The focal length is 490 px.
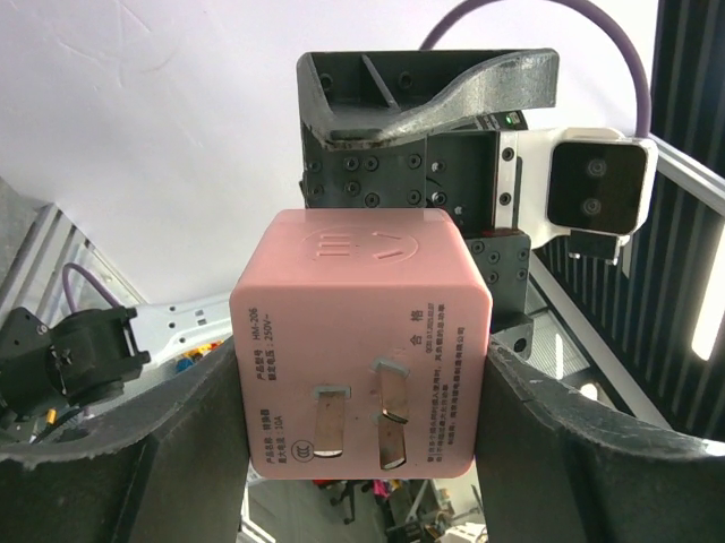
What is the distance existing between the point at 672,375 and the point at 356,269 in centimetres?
438.1

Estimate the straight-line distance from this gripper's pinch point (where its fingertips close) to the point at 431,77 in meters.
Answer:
0.103

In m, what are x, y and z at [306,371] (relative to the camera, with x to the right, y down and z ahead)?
(-0.013, 0.023, 0.112)

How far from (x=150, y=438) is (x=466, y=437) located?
0.077 m

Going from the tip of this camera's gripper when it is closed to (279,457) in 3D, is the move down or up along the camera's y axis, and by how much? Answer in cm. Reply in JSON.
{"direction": "down", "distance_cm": 2.7}

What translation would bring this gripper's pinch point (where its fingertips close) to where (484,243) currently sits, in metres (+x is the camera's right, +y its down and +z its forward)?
(0.055, -0.031, 0.070)

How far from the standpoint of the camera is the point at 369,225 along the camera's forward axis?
0.136 metres

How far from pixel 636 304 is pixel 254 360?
4.299 meters

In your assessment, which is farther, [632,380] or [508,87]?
[632,380]

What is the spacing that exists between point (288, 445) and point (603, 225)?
18.2cm

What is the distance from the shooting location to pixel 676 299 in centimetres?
334.5

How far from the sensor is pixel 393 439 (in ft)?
0.382

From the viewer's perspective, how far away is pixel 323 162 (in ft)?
0.631

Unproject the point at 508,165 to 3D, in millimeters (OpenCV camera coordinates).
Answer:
(65, -47, 217)

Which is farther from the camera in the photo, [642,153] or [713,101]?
[713,101]

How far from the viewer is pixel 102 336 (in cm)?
46.5

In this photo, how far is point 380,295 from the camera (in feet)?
0.347

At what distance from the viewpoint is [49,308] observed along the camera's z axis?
0.611 meters

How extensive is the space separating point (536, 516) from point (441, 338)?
41 millimetres

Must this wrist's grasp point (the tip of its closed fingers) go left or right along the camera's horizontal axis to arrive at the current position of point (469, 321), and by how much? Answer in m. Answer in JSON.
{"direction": "right", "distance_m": 0.024}

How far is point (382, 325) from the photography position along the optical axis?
109mm

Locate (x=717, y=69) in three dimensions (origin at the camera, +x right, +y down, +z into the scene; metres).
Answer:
(1.719, -0.979, 2.327)

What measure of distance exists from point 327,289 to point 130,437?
0.048 metres

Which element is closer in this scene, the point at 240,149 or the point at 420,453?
the point at 420,453

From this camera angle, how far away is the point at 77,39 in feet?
1.910

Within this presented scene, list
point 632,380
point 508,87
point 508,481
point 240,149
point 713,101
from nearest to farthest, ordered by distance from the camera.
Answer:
point 508,481 < point 508,87 < point 240,149 < point 713,101 < point 632,380

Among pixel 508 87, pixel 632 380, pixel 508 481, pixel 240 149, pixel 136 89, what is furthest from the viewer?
pixel 632 380
